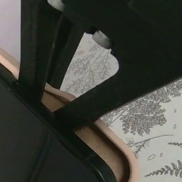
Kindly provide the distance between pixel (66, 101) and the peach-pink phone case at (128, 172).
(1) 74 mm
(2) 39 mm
(2)

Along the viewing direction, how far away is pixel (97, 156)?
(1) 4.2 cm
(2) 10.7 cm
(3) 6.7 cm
(2)

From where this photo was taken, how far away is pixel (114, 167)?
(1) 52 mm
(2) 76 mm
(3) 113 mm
(3)

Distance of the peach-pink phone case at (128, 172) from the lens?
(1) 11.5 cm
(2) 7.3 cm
(1)

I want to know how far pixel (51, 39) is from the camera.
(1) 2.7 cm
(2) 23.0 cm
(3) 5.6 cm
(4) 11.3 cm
(4)

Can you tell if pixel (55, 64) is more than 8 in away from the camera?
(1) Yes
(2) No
(2)

